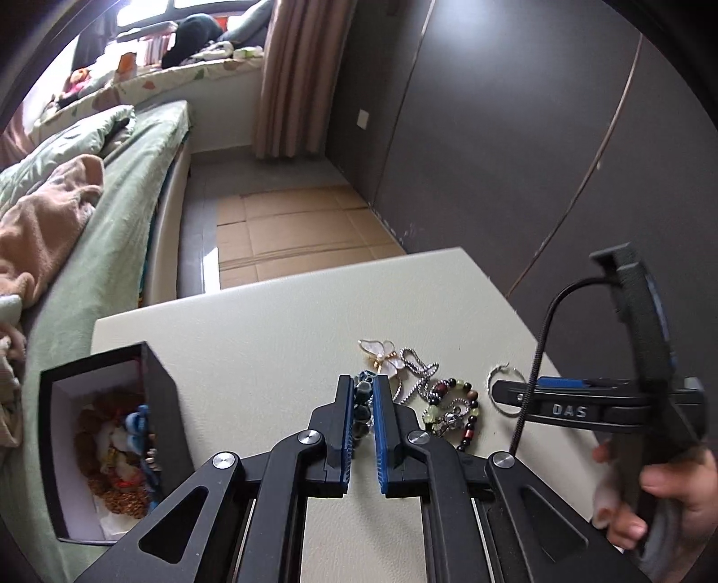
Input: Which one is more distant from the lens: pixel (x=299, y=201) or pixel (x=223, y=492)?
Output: pixel (x=299, y=201)
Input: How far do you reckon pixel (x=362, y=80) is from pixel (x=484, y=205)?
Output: 36.5 inches
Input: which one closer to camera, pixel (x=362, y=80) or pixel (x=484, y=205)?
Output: pixel (x=484, y=205)
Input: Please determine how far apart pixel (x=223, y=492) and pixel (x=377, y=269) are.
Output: 10.3 inches
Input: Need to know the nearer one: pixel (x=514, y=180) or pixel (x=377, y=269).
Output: pixel (x=377, y=269)
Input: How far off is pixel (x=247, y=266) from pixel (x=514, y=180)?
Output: 32.7 inches
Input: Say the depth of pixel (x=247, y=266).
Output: 33.5 inches
